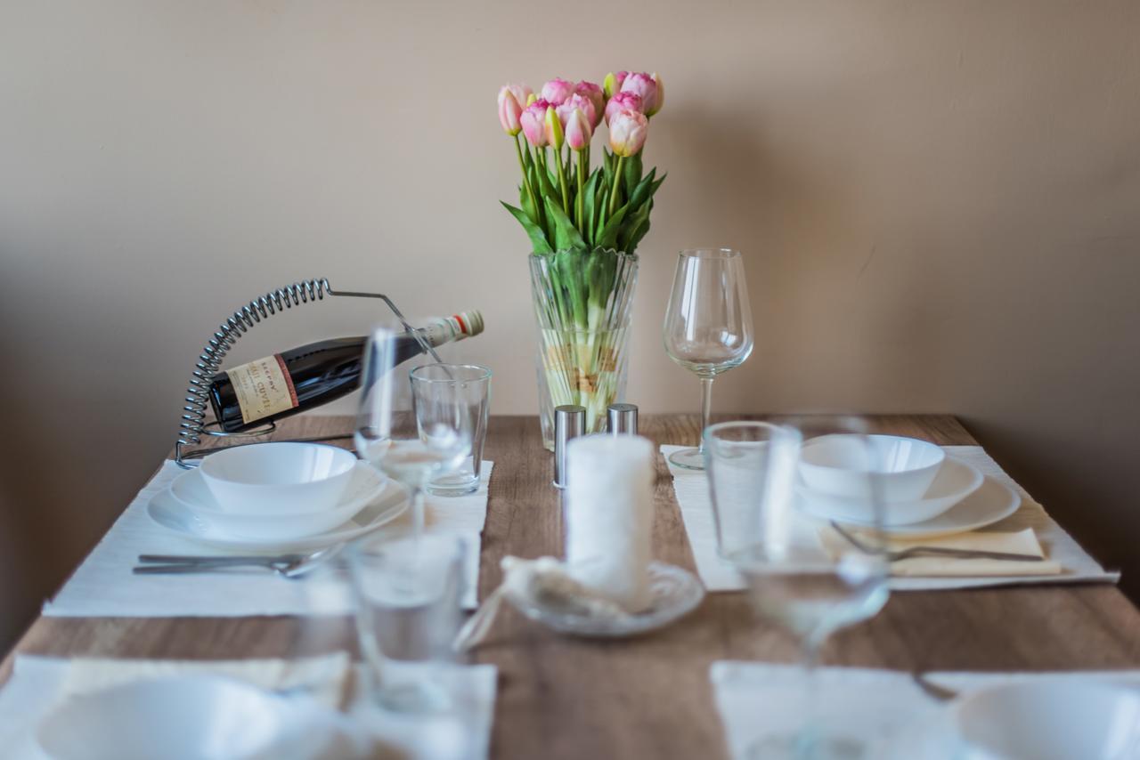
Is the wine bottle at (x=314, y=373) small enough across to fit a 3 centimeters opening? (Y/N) N.
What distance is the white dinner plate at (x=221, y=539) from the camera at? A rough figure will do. 131 centimeters, roughly.
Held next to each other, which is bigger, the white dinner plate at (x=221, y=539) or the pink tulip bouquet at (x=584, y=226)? my pick is the pink tulip bouquet
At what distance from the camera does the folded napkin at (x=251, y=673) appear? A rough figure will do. About 111 centimeters.
